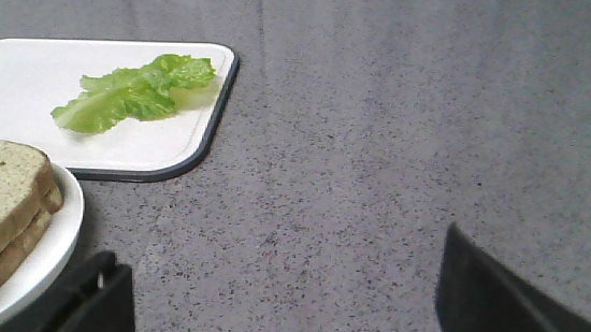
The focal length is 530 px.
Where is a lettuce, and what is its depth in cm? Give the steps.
Position in the image: (137, 92)
Opposite edges: (53, 116), (215, 72)
Apparent size = √((215 − 53)² + (116 − 72)²) = 168 px
Physical size ≈ 14.9 cm
Depth = focal length × physical size ÷ apparent size = 530 × 14.9 ÷ 168 = 47.0 cm
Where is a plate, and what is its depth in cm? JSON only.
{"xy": [55, 243], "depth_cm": 35.7}
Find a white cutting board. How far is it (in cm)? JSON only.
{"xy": [18, 88], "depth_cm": 53.7}
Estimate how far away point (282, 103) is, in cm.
51.0
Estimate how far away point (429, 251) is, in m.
0.350
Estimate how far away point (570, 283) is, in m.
0.327
